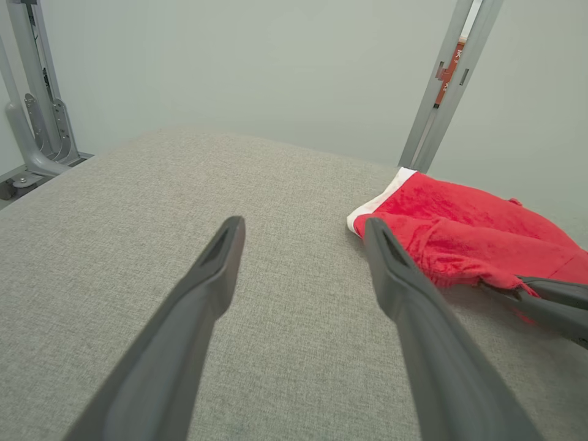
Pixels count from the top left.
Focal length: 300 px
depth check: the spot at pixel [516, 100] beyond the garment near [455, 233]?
yes

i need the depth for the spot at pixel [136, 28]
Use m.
0.708

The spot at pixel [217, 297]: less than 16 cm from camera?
yes

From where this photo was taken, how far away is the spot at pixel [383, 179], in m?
0.421

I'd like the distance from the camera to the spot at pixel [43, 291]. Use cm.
21.7

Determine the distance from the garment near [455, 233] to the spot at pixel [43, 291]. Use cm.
32.4

